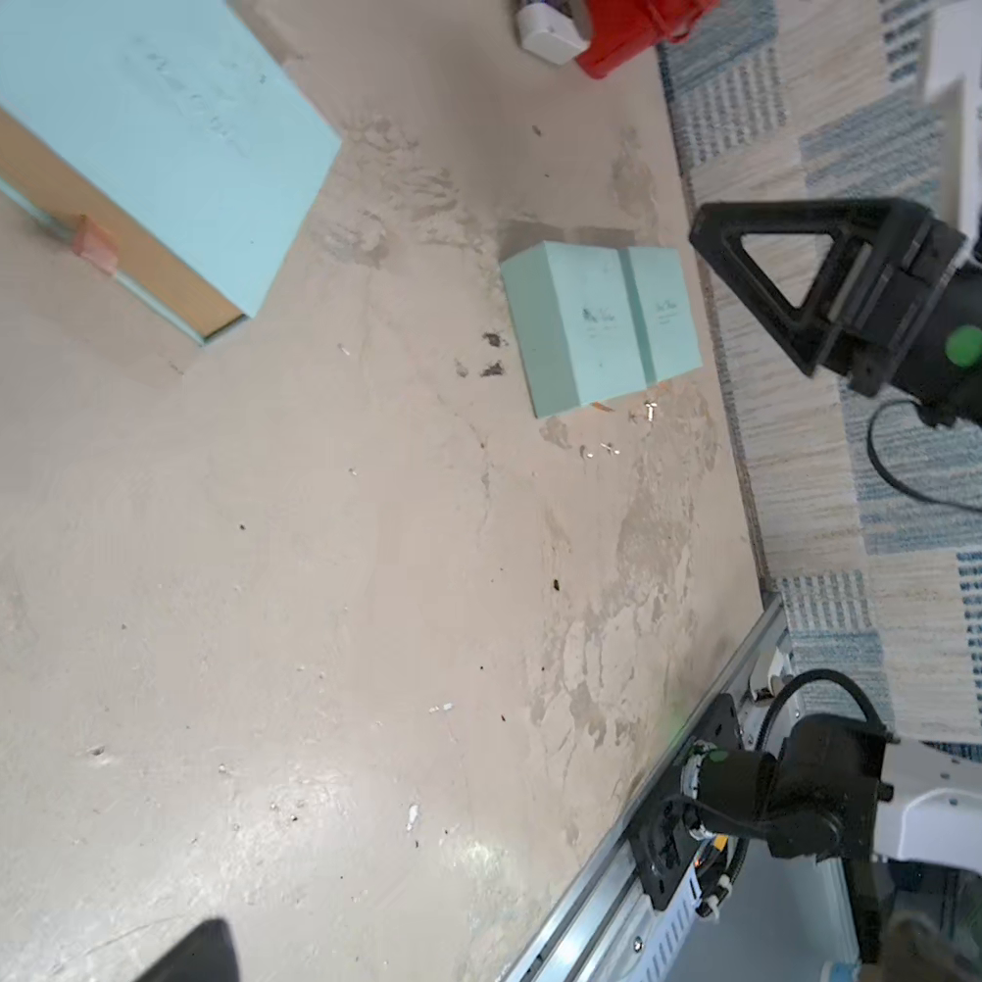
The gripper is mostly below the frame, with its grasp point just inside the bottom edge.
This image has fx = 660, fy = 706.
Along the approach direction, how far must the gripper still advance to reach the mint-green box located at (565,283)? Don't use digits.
thirty-five centimetres
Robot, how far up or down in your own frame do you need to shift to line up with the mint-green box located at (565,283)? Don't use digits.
up: five centimetres
